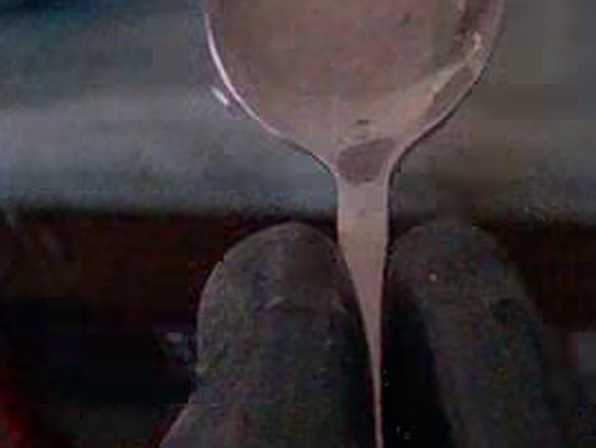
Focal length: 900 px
**Measured from the camera, is the spot at pixel (x=58, y=18) farther than the spot at pixel (x=393, y=34)? Reply YES or NO.**
YES

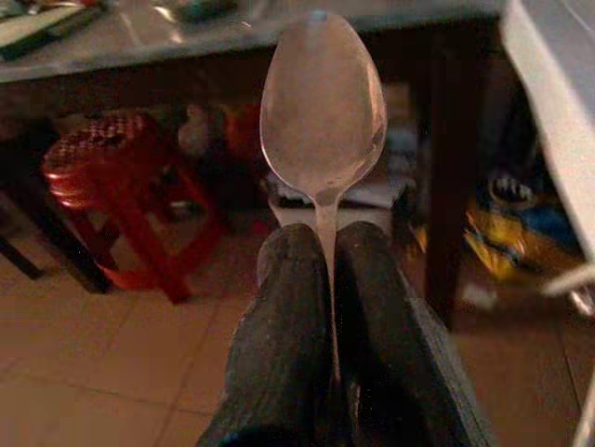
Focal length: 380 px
**Measured from the camera, is the spot at pixel (x=305, y=237) farther than the spot at pixel (x=272, y=79)? Reply YES or NO.**
NO

